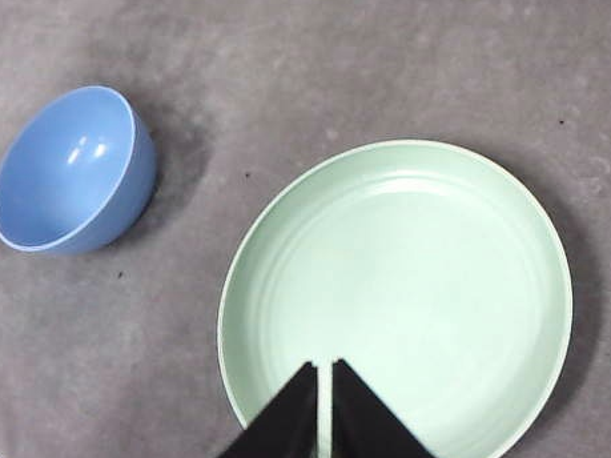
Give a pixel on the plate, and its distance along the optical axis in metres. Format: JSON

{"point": [398, 305], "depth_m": 0.340}

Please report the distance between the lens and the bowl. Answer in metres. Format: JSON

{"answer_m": 0.501}

